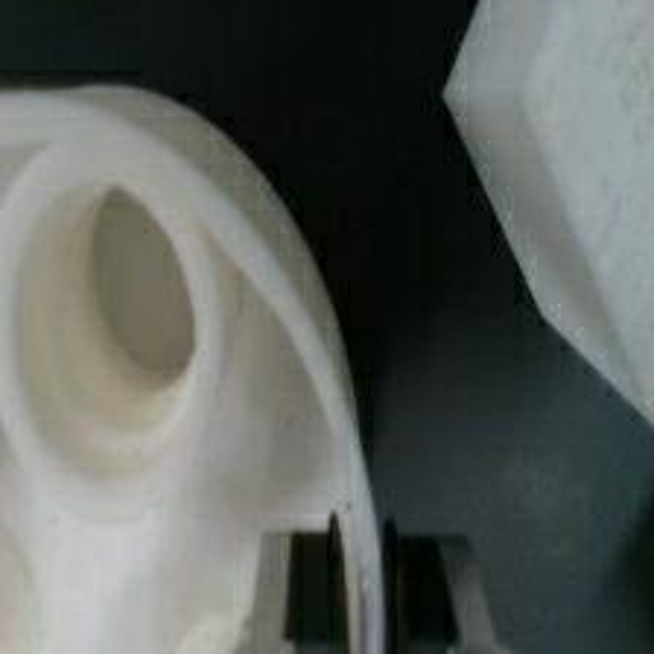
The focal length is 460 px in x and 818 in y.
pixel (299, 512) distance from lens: 11 cm
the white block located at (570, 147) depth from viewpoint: 6 cm
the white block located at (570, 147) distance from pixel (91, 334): 10 cm
